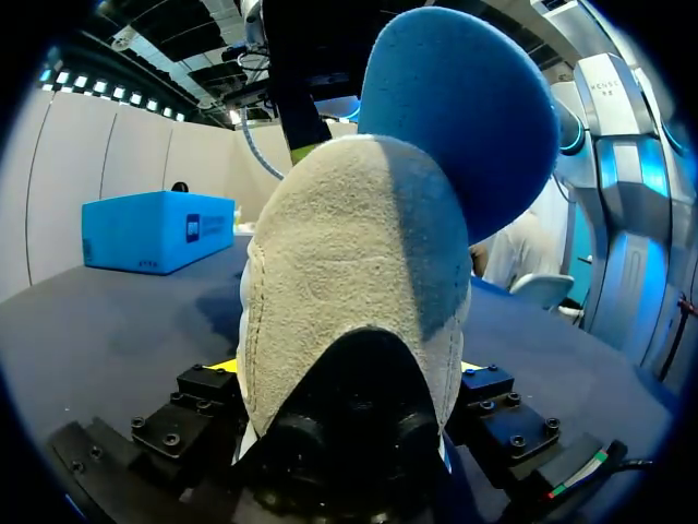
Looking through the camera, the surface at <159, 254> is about 28.9 cm away.
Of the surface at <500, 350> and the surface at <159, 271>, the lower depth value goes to the surface at <500, 350>.
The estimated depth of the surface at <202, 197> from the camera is 40.7 cm.
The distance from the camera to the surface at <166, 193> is 27.2 cm.
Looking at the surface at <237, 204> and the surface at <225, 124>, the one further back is the surface at <225, 124>.
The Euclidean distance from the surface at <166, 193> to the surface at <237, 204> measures 243.0 cm.
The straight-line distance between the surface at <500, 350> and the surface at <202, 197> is 56.2 cm.
